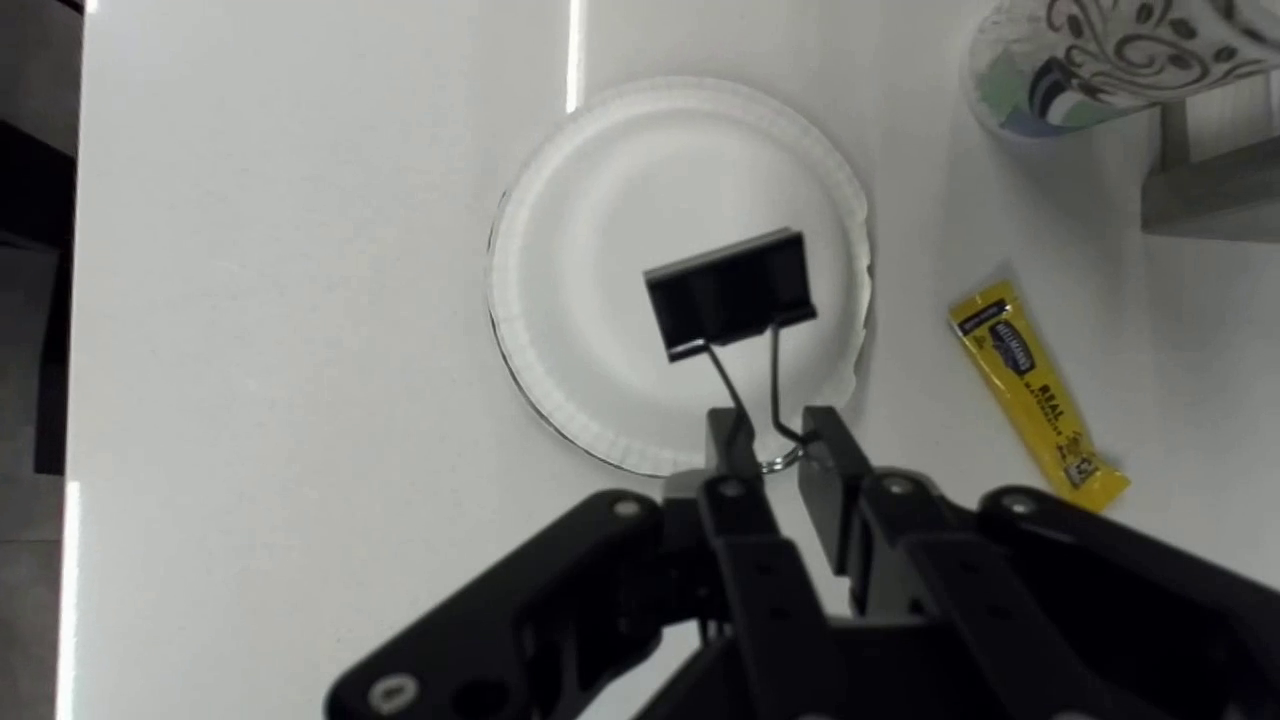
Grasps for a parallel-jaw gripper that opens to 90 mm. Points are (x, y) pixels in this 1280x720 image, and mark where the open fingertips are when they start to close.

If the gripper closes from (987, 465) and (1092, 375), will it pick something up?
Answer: Yes

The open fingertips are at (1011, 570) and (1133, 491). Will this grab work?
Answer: No

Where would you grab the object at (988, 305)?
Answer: [[980, 432], [1074, 366]]

